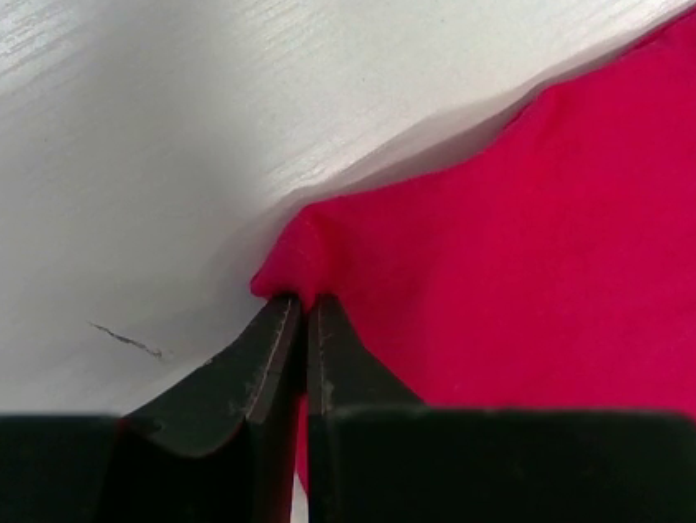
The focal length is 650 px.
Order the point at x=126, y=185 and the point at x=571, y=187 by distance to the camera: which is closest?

The nearer one is the point at x=126, y=185.

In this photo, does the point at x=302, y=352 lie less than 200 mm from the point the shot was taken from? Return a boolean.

true

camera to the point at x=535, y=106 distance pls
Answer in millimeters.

That's 148 mm.

